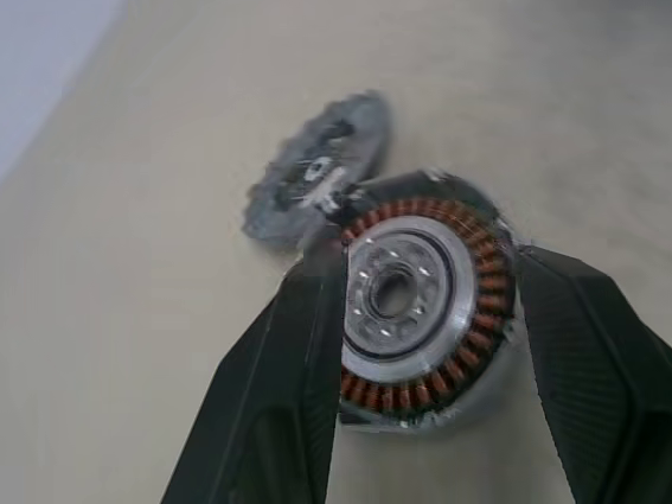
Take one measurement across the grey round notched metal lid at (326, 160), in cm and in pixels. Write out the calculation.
Actual span ≈ 8.2 cm
Edge pixels: (251, 236), (385, 102)
Span in pixels = √((385 − 251)² + (236 − 102)²) = 190 px
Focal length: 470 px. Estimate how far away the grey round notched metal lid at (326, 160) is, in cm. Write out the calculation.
Distance from the camera = focal length × actual span ÷ span in pixels = 470 × 8.2 ÷ 190 = 20.3 cm
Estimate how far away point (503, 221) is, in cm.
13.6
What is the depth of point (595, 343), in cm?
6.6
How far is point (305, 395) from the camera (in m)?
0.062
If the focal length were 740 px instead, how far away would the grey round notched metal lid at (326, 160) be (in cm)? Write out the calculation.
Distance from the camera = focal length × actual span ÷ span in pixels = 740 × 8.2 ÷ 190 = 31.9 cm
